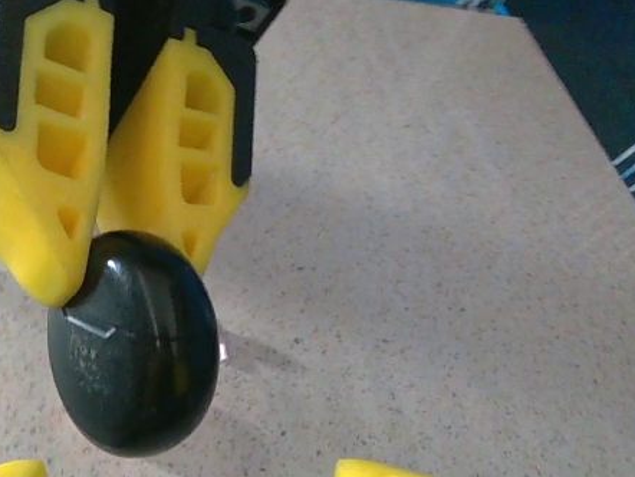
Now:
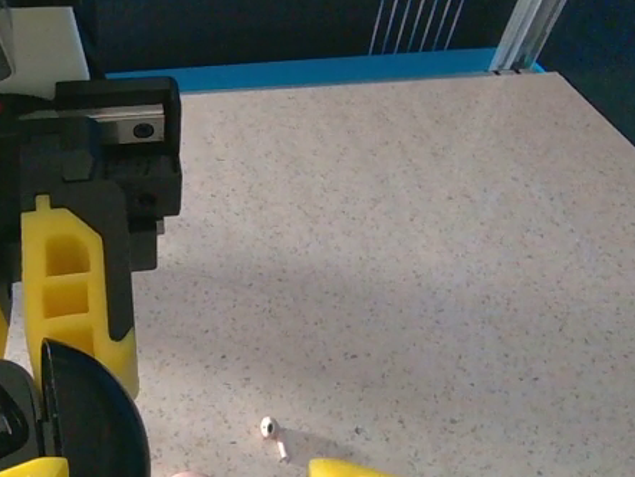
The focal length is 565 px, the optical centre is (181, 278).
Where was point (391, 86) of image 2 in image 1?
[364, 1]
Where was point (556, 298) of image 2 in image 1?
[489, 237]
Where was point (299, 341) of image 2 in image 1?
[248, 246]
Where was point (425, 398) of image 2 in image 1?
[363, 316]
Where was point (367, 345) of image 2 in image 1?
[313, 259]
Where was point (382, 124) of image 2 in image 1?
[352, 38]
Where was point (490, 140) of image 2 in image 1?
[451, 74]
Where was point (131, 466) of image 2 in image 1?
moved
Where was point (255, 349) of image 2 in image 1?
hidden
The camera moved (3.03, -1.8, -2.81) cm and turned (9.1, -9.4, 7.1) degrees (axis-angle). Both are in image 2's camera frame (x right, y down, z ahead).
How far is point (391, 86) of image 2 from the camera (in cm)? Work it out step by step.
Same point in image 1: (364, 1)
Lens distortion: small
Corrected for the turn = (364, 1) rotated by (-9.1, 9.4, -7.1) degrees = (425, 66)
Parallax in x = 425 − 391 = 34 px
Pixels from centre = 425 − 181 = 244 px
Depth = (focal length × move right − pixels from centre × move ahead) / parallax = (565 × 3.03 − 244 × (-2.81)) / 34 = (1711.95 − (-685.64)) / 34 = 2397.59 / 34 = 70.5 cm
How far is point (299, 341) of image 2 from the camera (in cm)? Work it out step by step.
Same point in image 1: (248, 246)
Lens distortion: small
Corrected for the turn = (248, 246) rotated by (-9.1, 9.4, -7.1) degrees = (346, 322)
Parallax in x = 346 − 299 = 47 px
Pixels from centre = 346 − 181 = 165 px
Depth = (focal length × move right − pixels from centre × move ahead) / parallax = (565 × 3.03 − 165 × (-2.81)) / 47 = (1711.95 − (-463.65)) / 47 = 2175.6 / 47 = 46.3 cm
